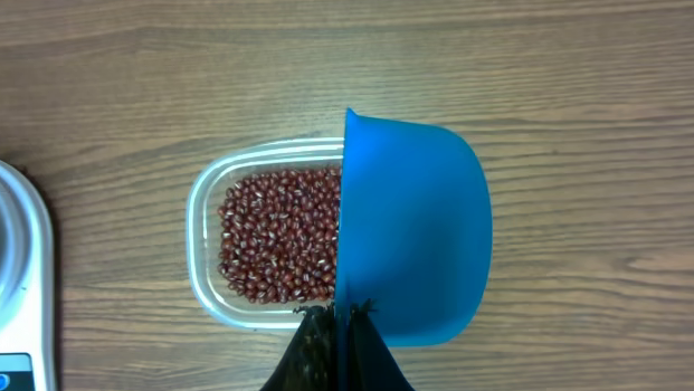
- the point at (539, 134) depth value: 0.294m
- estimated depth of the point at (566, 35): 0.296m
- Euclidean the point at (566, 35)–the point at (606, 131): 0.086m
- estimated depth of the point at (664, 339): 0.285m
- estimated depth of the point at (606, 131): 0.292m
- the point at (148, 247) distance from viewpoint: 0.304m
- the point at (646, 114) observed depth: 0.291m
